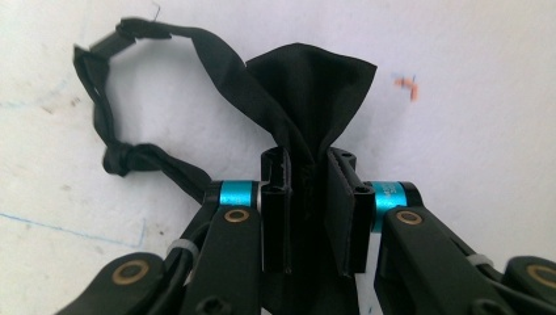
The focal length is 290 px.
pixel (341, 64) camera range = 3.5 inches.
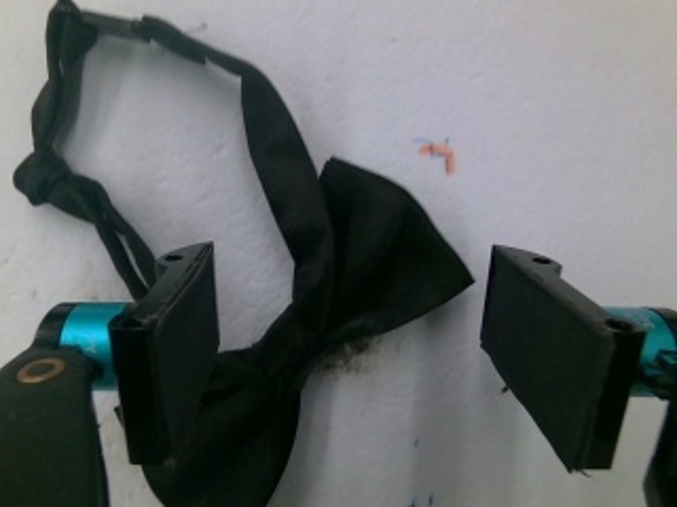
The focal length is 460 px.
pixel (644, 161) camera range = 5.0 inches.
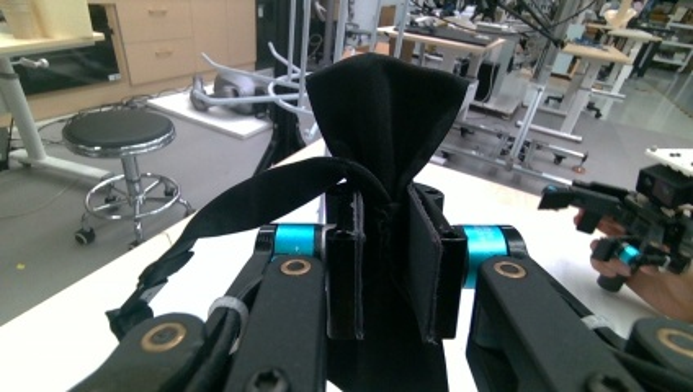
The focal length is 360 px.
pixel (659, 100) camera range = 165.5 inches.
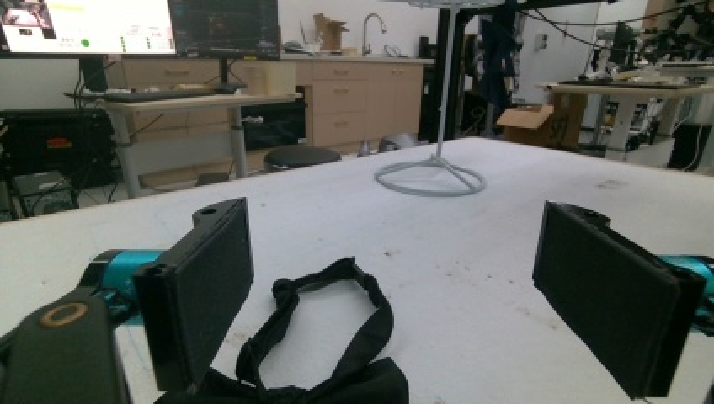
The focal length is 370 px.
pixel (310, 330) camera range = 7.8 inches.
